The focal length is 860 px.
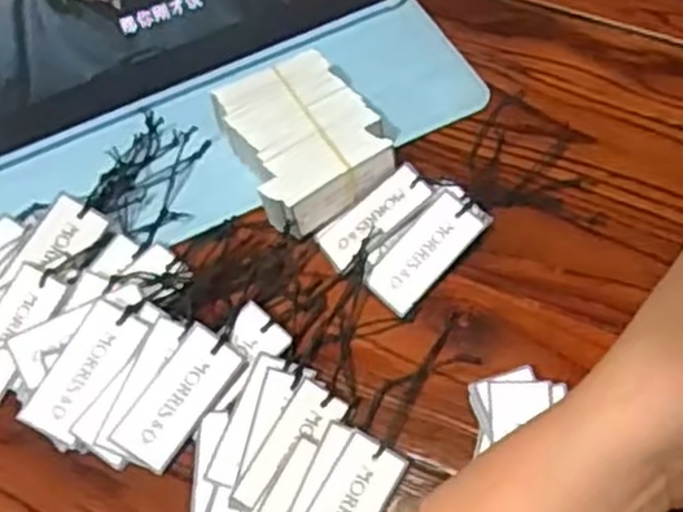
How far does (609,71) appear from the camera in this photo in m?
0.454

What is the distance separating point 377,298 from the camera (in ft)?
1.263

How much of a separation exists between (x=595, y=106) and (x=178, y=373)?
252 millimetres

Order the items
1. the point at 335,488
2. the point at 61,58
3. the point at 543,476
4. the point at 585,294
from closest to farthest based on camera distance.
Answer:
the point at 543,476
the point at 335,488
the point at 585,294
the point at 61,58

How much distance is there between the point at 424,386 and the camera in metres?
0.362

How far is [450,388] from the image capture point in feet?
1.181

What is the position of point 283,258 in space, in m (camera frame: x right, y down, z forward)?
(-0.026, 0.001, 0.397)

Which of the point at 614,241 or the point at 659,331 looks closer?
the point at 659,331

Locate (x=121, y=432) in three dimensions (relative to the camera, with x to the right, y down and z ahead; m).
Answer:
(-0.087, 0.070, 0.353)

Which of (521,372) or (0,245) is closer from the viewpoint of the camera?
(521,372)

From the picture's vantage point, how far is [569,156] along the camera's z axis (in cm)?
42.4

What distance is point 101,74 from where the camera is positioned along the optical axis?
0.443m

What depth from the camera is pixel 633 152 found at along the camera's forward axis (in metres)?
0.424

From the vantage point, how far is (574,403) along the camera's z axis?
0.263 metres

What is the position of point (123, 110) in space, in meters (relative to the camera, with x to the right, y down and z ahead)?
(-0.111, -0.074, 0.451)

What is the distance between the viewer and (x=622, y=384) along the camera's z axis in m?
0.255

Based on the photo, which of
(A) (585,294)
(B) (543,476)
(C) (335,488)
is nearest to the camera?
(B) (543,476)

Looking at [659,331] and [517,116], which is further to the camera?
[517,116]

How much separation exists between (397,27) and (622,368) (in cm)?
27.7

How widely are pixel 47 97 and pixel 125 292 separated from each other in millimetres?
123

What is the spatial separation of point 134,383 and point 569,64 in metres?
0.279

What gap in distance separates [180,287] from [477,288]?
13.3 centimetres

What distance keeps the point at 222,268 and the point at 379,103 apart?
123mm
